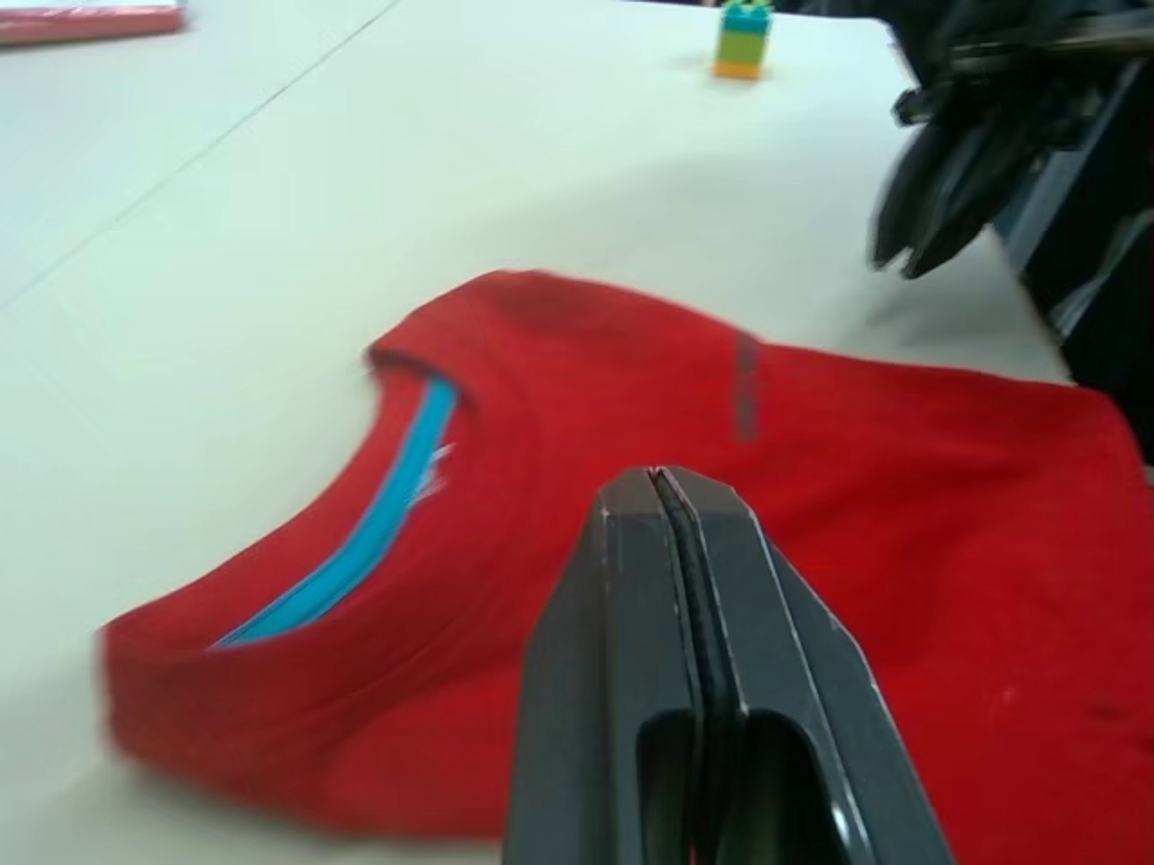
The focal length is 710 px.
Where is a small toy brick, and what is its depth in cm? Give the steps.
Position in the image: (731, 54)
Edges: (719, 34), (765, 42)
Apparent size = √((765 − 719)² + (42 − 34)²) = 47 px
Physical size ≈ 3.0 cm
Distance from the camera = focal length × physical size ÷ apparent size = 710 × 3.0 ÷ 47 = 45.3 cm
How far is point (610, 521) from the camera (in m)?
0.074
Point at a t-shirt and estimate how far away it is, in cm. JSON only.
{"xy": [327, 683], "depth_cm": 14.1}
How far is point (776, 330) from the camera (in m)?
0.258
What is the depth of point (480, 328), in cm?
23.6
